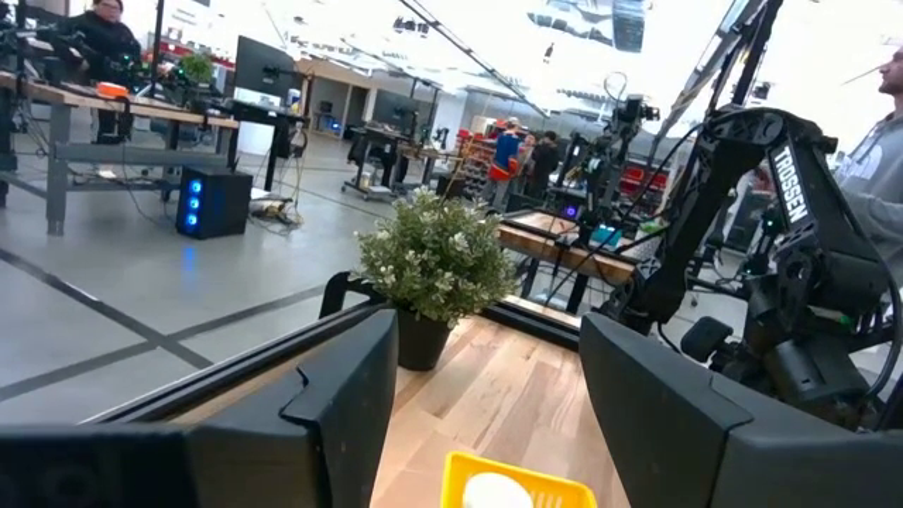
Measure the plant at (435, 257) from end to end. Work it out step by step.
Physical size ≈ 19.0 cm
Opposite edges: (362, 234), (514, 282)
Size in the image = √((514 − 362)² + (282 − 234)²) = 159 px
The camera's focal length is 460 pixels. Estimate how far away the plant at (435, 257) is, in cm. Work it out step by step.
Depth = focal length × physical size / size in the image = 460 × 19.0 / 159 = 55.0 cm
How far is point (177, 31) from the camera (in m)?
3.847
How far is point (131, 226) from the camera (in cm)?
309.6
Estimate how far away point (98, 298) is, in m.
2.118
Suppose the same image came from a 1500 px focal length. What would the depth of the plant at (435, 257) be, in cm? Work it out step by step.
Depth = focal length × physical size / size in the image = 1500 × 19.0 / 159 = 179.2 cm
